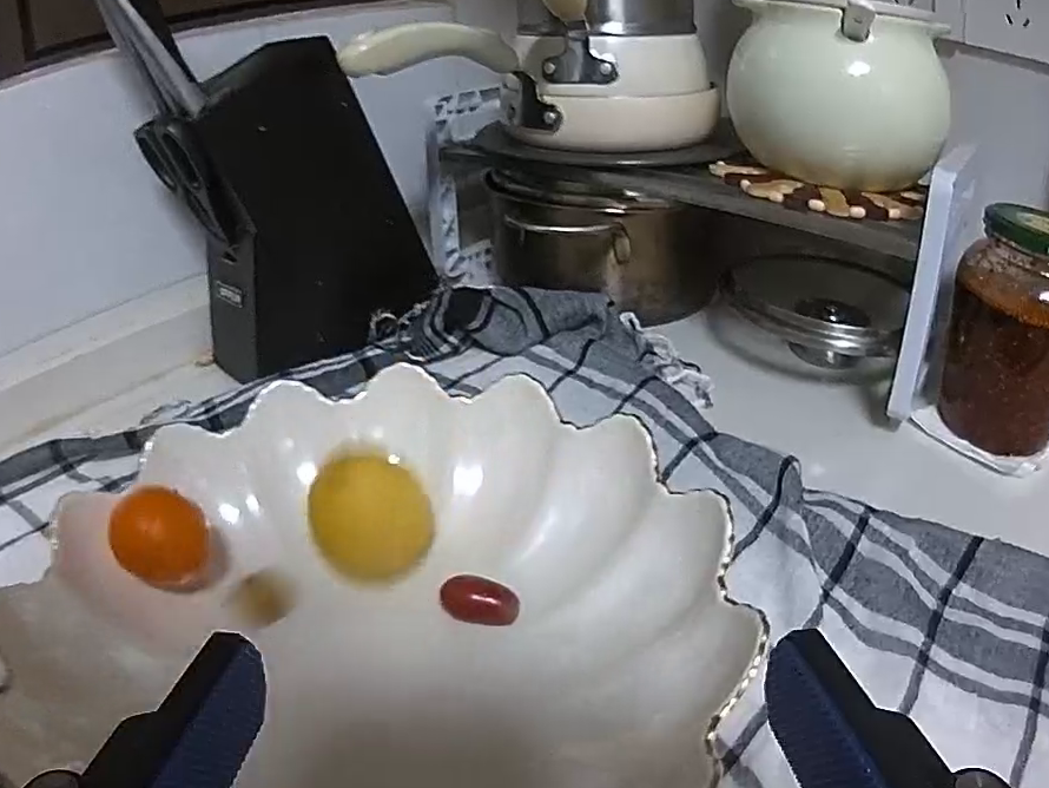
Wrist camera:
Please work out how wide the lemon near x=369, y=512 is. 5.5 cm
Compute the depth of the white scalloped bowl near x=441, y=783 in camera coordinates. 24.2 cm
